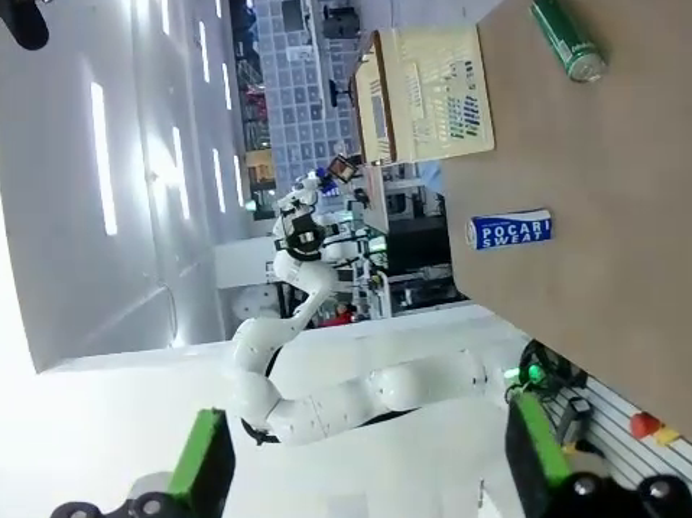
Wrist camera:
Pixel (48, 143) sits 2.52 meters from the camera.
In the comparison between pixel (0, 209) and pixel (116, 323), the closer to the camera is pixel (0, 209).
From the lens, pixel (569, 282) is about 0.71 meters away.
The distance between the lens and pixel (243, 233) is 6.39 meters.
